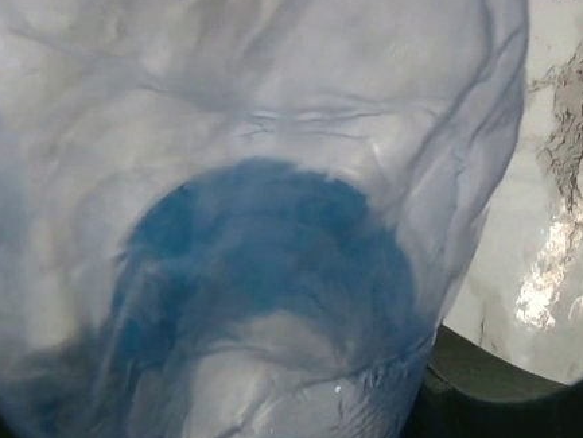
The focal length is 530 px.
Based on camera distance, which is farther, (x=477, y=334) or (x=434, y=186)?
(x=434, y=186)

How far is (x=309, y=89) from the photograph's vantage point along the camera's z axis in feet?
0.817

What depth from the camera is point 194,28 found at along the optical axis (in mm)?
263

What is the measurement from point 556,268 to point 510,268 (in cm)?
1.8

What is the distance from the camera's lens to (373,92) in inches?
9.64

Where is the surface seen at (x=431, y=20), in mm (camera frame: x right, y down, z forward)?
(67, -95, 249)

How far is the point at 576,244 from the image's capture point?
213 mm

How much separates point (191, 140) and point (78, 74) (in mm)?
71

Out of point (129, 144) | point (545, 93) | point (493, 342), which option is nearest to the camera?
point (493, 342)

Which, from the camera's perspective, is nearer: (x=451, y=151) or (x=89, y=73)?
(x=451, y=151)

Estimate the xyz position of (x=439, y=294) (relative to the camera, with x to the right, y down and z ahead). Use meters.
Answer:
(0.064, 0.032, 0.225)

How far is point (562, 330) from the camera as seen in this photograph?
20.7 centimetres

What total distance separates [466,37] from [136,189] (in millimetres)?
168

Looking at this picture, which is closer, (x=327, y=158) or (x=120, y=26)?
(x=327, y=158)

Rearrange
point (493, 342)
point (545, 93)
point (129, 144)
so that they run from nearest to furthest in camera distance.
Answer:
point (493, 342) < point (545, 93) < point (129, 144)

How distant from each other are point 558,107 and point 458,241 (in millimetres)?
73

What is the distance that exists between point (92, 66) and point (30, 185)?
0.066 meters

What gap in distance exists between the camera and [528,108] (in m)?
0.228

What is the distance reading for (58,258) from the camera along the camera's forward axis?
0.235m

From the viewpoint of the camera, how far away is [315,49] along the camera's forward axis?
253 mm

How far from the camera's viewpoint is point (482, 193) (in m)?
0.234

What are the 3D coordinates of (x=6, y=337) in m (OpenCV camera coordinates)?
(-0.126, 0.052, 0.234)

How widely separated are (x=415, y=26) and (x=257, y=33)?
7.6cm
